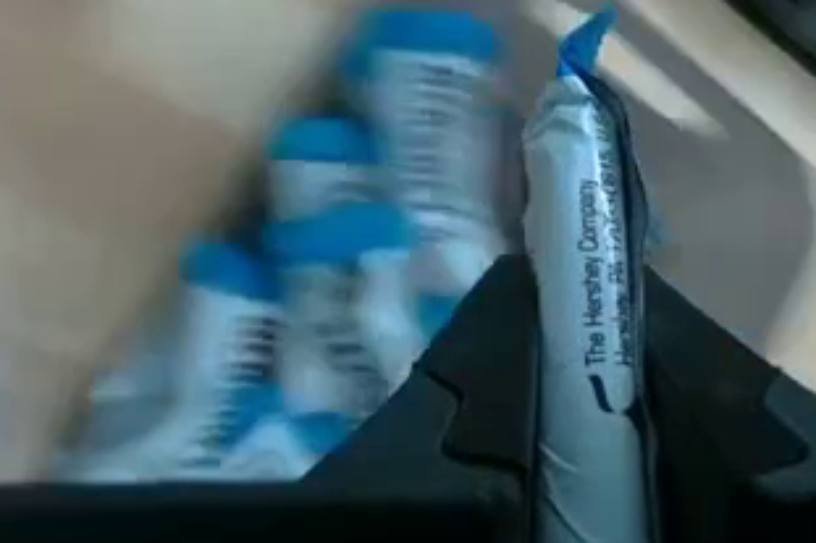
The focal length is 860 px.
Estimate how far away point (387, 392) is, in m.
0.223
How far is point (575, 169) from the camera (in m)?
0.087
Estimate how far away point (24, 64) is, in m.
0.227
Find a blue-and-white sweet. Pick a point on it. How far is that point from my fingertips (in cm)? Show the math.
Where the fingertips would meet: pixel (593, 311), depth ≈ 10.9 cm
Blue-and-white sweet: pixel (575, 266), depth ≈ 8.4 cm
Ahead = object depth − fingertip depth = 8.4 − 10.9 = -2.5 cm
Right of the fingertips ≈ -0.4 cm
Down from the fingertips ≈ -0.9 cm
Straight-line distance = √(ahead² + right² + down²) = √((-2.5)² + (-0.4)² + (-0.9)²) = 2.7 cm
